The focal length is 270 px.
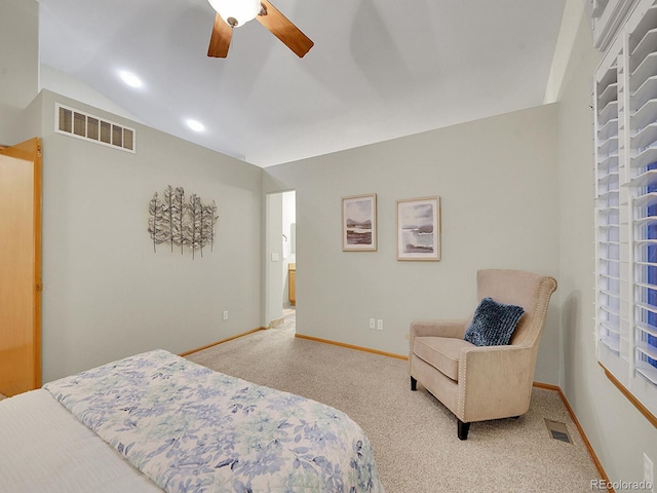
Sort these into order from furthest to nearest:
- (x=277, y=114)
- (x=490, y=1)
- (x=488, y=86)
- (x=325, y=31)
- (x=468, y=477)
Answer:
(x=277, y=114)
(x=488, y=86)
(x=325, y=31)
(x=490, y=1)
(x=468, y=477)

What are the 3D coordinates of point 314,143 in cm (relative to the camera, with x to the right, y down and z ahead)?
(-23, -169, 436)

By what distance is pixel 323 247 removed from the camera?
3658mm

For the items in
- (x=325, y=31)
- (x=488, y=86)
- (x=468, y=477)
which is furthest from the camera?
(x=488, y=86)

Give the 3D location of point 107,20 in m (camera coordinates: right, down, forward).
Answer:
(-2.38, -2.43, 2.87)

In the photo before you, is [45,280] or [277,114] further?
[277,114]

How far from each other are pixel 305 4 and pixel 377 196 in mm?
1918

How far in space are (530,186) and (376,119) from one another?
201cm

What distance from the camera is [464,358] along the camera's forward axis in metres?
1.72

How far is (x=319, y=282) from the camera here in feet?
12.1

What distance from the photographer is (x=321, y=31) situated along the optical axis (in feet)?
7.95

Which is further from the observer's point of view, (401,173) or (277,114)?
(277,114)

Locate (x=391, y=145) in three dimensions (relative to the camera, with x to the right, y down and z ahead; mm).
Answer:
(748, -1198, 3160)

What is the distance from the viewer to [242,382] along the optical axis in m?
1.34

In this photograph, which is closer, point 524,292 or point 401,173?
point 524,292

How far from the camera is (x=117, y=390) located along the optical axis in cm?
123

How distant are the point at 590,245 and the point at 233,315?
377 centimetres

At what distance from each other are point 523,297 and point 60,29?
18.2 ft

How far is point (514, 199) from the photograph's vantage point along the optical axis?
8.27 ft

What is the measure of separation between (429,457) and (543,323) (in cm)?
117

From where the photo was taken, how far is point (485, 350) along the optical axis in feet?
5.67

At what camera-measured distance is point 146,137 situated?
2842mm

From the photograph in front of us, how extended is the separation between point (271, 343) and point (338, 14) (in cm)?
364
